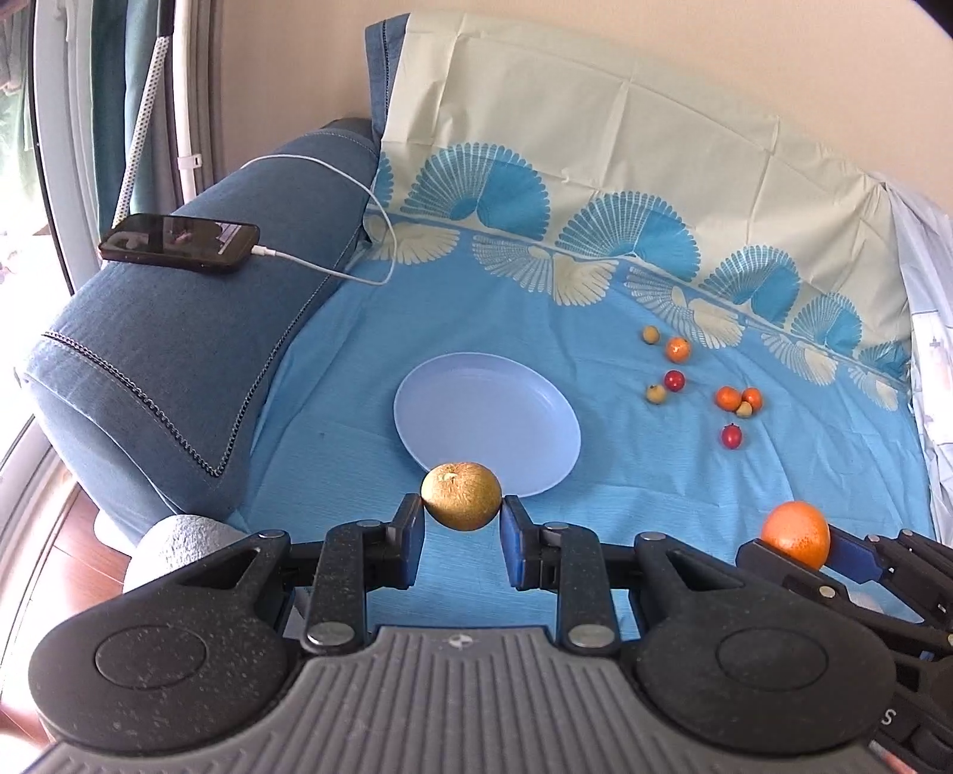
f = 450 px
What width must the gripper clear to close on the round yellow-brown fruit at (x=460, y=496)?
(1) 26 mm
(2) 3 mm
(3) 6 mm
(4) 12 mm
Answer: (1)
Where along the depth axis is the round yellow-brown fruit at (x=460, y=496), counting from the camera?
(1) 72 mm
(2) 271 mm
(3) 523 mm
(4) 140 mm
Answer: (4)
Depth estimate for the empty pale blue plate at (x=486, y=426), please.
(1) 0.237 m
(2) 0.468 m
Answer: (2)
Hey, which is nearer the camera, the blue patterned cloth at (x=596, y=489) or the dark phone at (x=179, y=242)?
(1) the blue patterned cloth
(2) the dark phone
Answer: (2)
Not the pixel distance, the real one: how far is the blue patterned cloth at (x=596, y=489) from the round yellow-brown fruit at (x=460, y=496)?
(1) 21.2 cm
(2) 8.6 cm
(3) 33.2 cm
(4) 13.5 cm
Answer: (3)
